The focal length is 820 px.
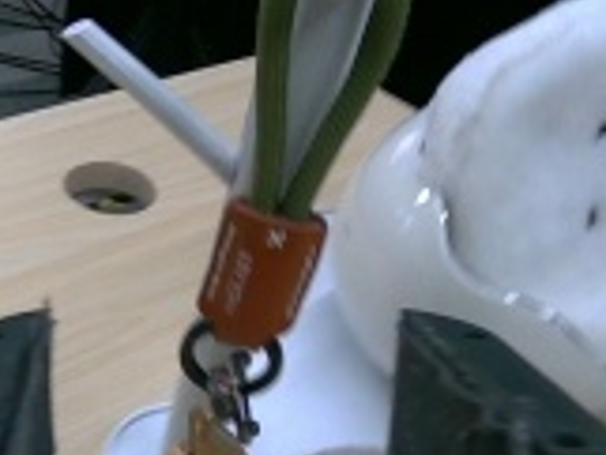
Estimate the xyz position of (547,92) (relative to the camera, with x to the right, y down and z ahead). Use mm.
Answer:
(75, -42, 280)

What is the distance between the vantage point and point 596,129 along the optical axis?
296mm

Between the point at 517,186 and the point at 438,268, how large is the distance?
37 millimetres

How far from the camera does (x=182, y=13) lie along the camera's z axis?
137.9cm

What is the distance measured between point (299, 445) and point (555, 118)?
0.458 ft

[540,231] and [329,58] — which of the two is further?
[540,231]

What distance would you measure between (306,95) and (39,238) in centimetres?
22.9

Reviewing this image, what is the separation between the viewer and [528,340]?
10.80 inches

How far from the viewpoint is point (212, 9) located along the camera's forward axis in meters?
1.36

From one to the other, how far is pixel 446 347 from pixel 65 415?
0.23m

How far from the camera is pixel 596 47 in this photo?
0.28m

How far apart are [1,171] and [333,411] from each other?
0.703 ft

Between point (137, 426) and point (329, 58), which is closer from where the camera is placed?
point (329, 58)

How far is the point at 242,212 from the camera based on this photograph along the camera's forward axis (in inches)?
7.29

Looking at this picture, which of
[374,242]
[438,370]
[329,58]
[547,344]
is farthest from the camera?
[374,242]

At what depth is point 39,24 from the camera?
6.114ft

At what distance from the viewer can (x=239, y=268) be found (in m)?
0.18

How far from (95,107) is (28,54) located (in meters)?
1.41

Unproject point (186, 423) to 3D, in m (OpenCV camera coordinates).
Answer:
(-0.034, 0.057, 0.232)

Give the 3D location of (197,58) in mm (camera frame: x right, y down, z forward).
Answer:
(-184, -286, 1410)

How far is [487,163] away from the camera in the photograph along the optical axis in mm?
278

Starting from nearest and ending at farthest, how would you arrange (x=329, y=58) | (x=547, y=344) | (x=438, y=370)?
(x=438, y=370) < (x=329, y=58) < (x=547, y=344)

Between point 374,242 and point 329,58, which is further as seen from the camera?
point 374,242
